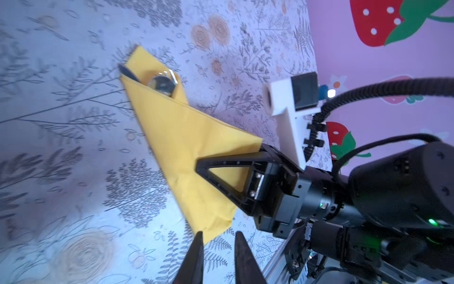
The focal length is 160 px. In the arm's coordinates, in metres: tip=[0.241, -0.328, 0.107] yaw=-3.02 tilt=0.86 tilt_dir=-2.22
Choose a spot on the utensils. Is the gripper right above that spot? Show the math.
Utensils: at (162, 83)
Going straight down, the gripper lands at: (161, 208)
Gap right in the picture: about -0.008 m
Gap up in the picture: about 0.122 m
Picture right, in the arm's axes = (cos(yaw), sin(yaw)) = (cos(-3.02), sin(-3.02)) = (-0.993, -0.121)
Picture up, in the arm's axes = (-sin(yaw), cos(yaw)) = (0.121, -0.993)
Move = gap right * picture right + gap up * picture up = -0.008 * (-0.993, -0.121) + 0.122 * (0.121, -0.993) = (0.023, -0.120) m
New position = tip + move = (0.241, -0.328) + (0.023, -0.120) = (0.264, -0.448) m
Distance to move = sqrt(0.023^2 + (-0.120)^2) = 0.122 m
Lined up (within 0.02 m)? 0.122 >= 0.02, so no
